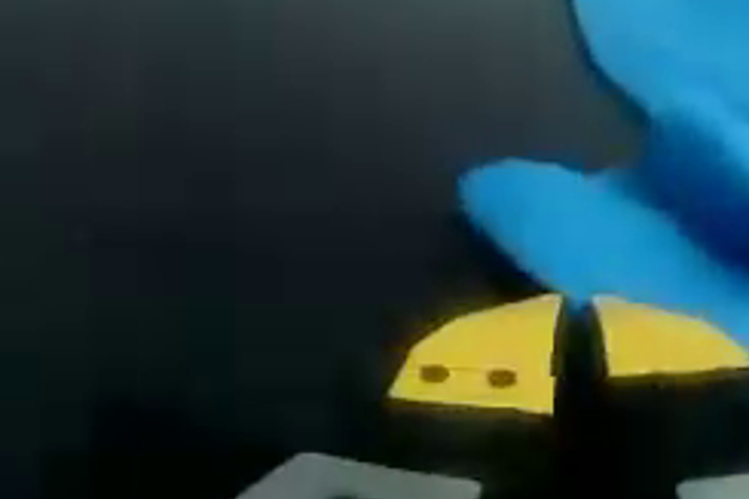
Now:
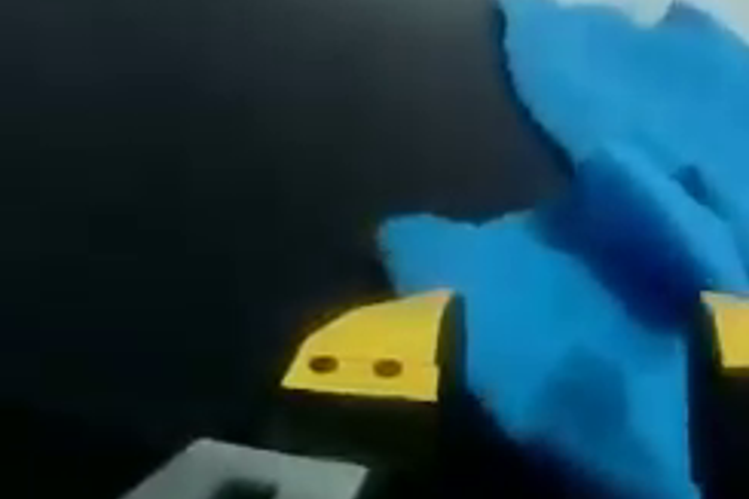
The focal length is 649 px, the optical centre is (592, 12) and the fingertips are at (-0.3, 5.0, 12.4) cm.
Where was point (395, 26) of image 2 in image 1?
out of view
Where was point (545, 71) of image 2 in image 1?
[616, 29]
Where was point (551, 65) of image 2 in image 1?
[622, 23]
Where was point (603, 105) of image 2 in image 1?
[677, 59]
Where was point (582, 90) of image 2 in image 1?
[654, 45]
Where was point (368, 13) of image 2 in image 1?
out of view
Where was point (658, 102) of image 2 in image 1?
[734, 54]
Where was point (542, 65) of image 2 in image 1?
[613, 23]
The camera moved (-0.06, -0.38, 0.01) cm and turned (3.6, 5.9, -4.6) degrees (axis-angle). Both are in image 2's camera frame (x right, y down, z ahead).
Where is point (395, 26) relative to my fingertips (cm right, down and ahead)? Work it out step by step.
Same point in image 1: out of view, so can't triangulate
Depth by eye ≈ 36.1 cm
Right of the camera ≈ -11.3 cm
Down from the camera ≈ 0.8 cm
From the fingertips = (right, down, depth) - fingertips = (-11.3, 0.8, 36.1) - (-0.3, 5.0, 12.4) = (-11.0, -4.2, 23.7) cm
Is that point where the fingertips would close? no
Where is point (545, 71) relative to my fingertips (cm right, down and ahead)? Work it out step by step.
Same point in image 1: (616, 29)
Lens distortion: small
Without the rotation = (616, 29) rotated by (-3.6, -5.9, 4.6) degrees = (546, 69)
Disparity in y = 69 - 71 = -2 px, too small to triangulate
Depth by eye ≈ 37.0 cm
Right of the camera = (x - centre x) * depth / focal length = (545 - 592) * 37.0 / 649 = -2.7 cm
Down from the camera = (y - centre y) * depth / focal length = (71 - 12) * 37.0 / 649 = 3.4 cm
From the fingertips = (right, down, depth) - fingertips = (-2.7, 3.4, 37.0) - (-0.3, 5.0, 12.4) = (-2.4, -1.6, 24.6) cm
Is that point where the fingertips would close? no
